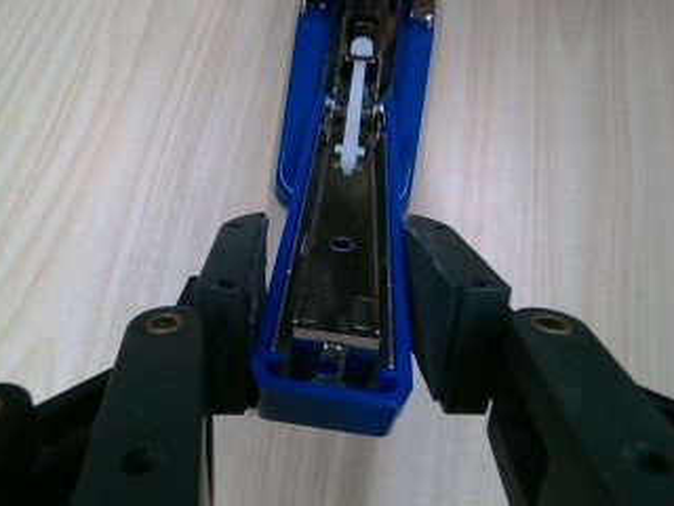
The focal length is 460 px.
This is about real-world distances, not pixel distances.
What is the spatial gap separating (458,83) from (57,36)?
178 millimetres

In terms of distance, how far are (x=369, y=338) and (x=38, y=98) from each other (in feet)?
0.61

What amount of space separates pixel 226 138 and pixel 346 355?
127mm

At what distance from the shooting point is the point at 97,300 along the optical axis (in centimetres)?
15.3

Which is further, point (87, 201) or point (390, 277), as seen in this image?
point (87, 201)

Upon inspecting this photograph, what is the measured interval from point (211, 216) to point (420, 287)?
0.343ft

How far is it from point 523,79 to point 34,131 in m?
0.20

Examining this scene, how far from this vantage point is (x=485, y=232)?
168mm

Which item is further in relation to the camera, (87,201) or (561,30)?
(561,30)

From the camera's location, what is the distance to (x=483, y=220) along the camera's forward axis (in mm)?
170

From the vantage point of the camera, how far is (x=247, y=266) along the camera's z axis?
0.08 metres

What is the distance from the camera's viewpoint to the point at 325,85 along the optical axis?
0.474 ft

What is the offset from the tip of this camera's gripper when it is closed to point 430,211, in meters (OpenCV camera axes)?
(0.033, -0.023, 0.056)

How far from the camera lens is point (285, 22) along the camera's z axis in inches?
8.00

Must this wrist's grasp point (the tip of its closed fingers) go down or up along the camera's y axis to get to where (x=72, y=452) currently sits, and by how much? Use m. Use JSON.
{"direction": "down", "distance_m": 0.019}

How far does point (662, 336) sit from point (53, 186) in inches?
8.77

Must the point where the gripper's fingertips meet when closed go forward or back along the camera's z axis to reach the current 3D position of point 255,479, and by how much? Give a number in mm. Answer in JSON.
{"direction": "forward", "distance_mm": 21}

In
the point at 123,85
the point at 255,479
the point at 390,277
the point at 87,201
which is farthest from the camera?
the point at 123,85

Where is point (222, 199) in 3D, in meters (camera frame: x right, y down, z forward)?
(-0.043, -0.020, 0.169)

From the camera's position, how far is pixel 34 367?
14.4cm

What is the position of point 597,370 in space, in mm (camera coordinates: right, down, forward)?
(33, 15, 61)

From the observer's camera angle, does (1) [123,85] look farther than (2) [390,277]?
Yes

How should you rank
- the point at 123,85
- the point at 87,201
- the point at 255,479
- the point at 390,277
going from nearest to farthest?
the point at 390,277, the point at 255,479, the point at 87,201, the point at 123,85

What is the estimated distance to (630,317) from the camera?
15.9cm

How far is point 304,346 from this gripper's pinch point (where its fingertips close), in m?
0.04

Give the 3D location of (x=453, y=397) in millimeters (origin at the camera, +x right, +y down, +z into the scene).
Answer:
(19, 24, 78)

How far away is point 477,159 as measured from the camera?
0.18 metres
